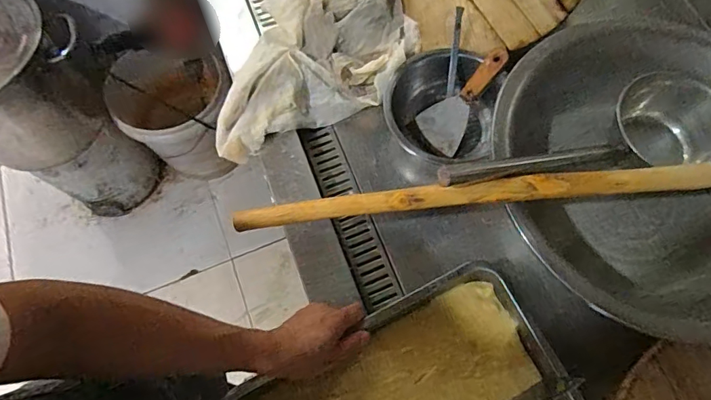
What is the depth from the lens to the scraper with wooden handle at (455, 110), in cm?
73.6
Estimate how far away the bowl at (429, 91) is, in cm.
74.5
